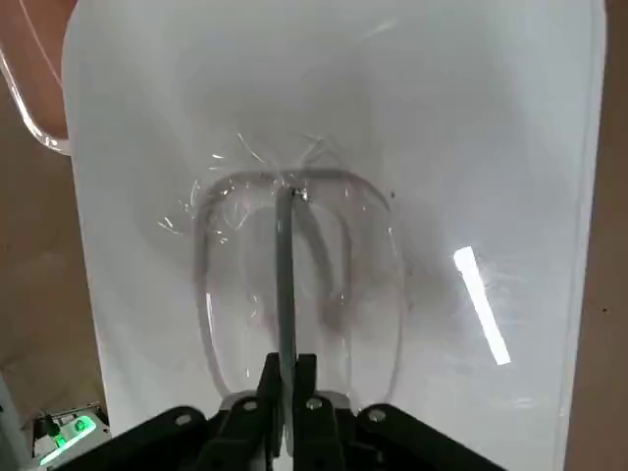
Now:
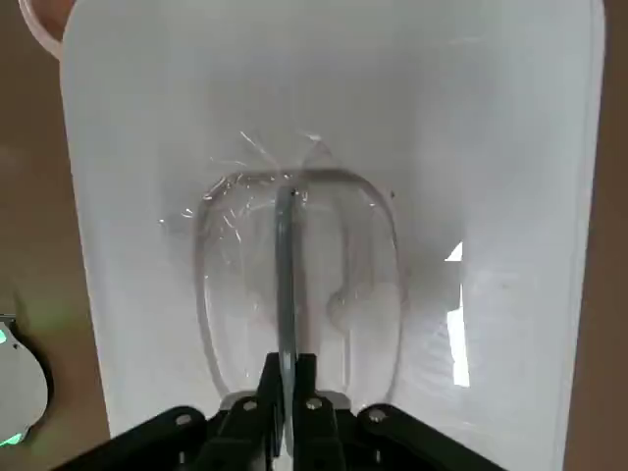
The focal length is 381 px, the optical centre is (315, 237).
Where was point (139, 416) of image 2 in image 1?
hidden
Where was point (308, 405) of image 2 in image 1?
on the gripper
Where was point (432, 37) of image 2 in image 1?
out of view
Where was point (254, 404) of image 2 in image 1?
on the gripper
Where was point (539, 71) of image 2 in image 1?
out of view
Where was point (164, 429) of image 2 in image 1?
on the gripper
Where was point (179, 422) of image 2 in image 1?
on the gripper
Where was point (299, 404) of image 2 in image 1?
on the gripper
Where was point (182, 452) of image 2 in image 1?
on the gripper
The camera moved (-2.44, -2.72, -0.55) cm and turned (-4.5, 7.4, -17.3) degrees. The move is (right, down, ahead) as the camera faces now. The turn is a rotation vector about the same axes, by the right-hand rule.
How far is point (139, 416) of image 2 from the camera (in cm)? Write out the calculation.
Same point in image 1: hidden, so can't triangulate
Depth ≈ 20.2 cm
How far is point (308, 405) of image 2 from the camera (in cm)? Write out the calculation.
Same point in image 1: it moves with the camera, so can't triangulate
Depth ≈ 10.8 cm
